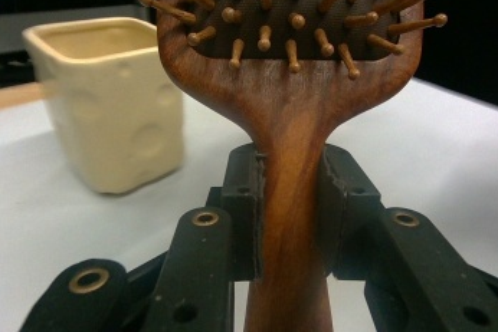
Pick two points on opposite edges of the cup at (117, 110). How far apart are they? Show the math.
True size ≈ 13.3 cm
Endpoints: (86, 20), (143, 184)
Size in the image = √((143 − 86)² + (184 − 20)²) = 174 px
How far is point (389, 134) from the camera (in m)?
0.366
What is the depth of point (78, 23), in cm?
23.3
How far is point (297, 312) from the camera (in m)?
0.085
